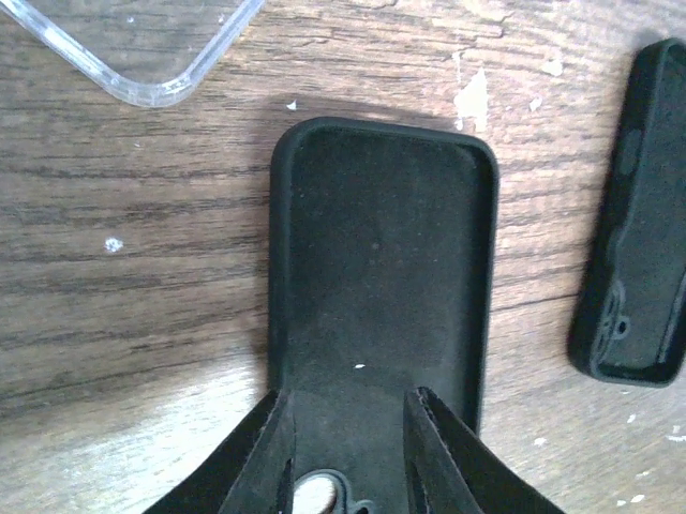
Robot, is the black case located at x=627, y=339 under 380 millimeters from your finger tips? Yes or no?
yes
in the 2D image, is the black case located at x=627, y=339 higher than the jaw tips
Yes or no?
yes
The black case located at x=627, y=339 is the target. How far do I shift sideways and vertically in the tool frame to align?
132 millimeters right and 46 millimeters down
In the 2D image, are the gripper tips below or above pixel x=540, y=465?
above
